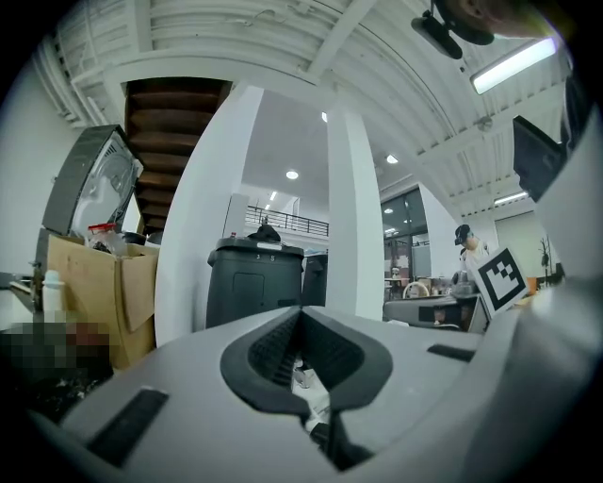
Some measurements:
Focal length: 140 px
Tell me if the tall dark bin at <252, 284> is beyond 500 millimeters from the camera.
yep
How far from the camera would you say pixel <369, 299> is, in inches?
about 23.4 inches
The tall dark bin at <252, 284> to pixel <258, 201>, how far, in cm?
about 664.6 centimeters
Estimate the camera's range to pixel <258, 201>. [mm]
about 6715 millimeters
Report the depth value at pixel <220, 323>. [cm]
about 58.4 centimeters
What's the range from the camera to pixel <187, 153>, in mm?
about 1250 millimeters
